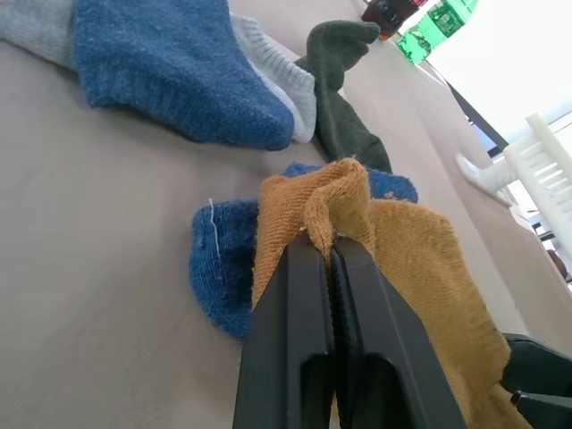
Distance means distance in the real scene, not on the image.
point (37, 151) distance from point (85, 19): 5.2 cm.
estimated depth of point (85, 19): 12.1 cm.
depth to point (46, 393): 7.8 cm.
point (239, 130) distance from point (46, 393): 11.4 cm.
